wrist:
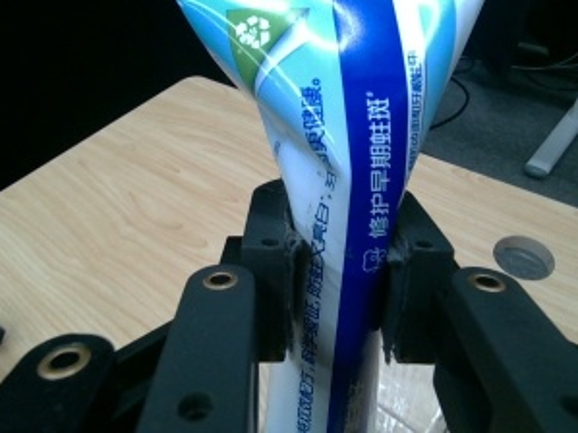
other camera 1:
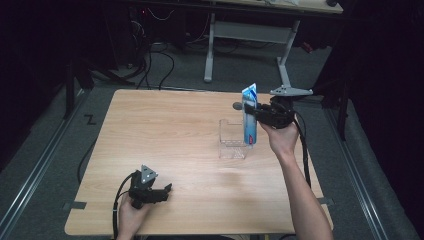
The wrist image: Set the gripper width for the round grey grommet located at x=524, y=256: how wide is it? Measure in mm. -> 49 mm
